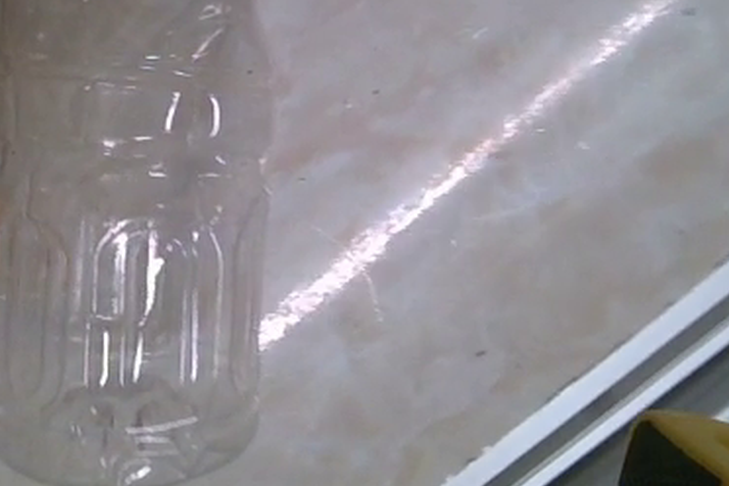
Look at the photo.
Straight-line range from the fingertips to the unlabelled bottle at (134, 83): 9.4cm.
